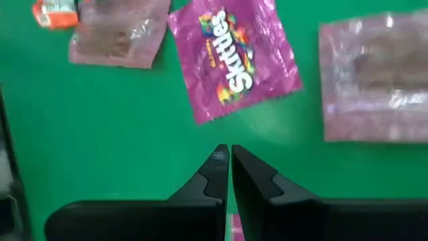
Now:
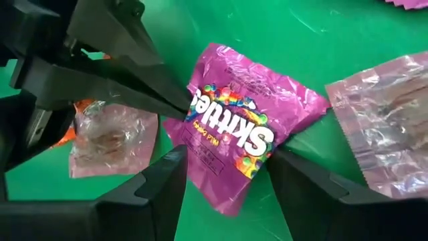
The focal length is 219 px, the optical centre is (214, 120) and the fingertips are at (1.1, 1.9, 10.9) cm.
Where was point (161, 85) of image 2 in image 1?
out of view
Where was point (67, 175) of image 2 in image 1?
[67, 59]
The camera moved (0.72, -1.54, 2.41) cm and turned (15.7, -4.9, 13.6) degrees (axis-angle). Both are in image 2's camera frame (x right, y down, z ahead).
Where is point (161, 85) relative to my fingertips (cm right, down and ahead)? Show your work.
Match in image 1: out of view, so can't triangulate
Depth ≈ 13.2 cm
Right of the camera = (x - centre x) · depth / focal length = (161 - 214) · 13.2 / 219 = -3.2 cm
Down from the camera = (y - centre y) · depth / focal length = (85 - 120) · 13.2 / 219 = -2.1 cm
Offset = (right, down, depth) - fingertips = (-3.2, -2.1, 13.2) - (1.1, 1.9, 10.9) = (-4.3, -4.0, 2.3) cm
Between the fingers? no
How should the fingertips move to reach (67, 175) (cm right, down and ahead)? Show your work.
Match in image 1: (67, 59)
Lens distortion: small
Corrected for the turn = (67, 59) rotated by (-15.7, 4.9, -13.6) degrees = (92, 153)
Parallax in x = 92 - 67 = 25 px
Pixels from centre = 92 - 214 = -122 px
Depth = (focal length · move right - pixels from centre · move ahead) / parallax = (219 · 0.72 - (-122) · 2.41) / 25 = (157.68 - (-294.02)) / 25 = 451.7 / 25 = 18.1 cm
Right of the camera ≈ -12.3 cm
Down from the camera ≈ 4.6 cm
Offset = (right, down, depth) - fingertips = (-12.3, 4.6, 18.1) - (1.1, 1.9, 10.9) = (-13.4, 2.7, 7.2) cm
Between the fingers? no
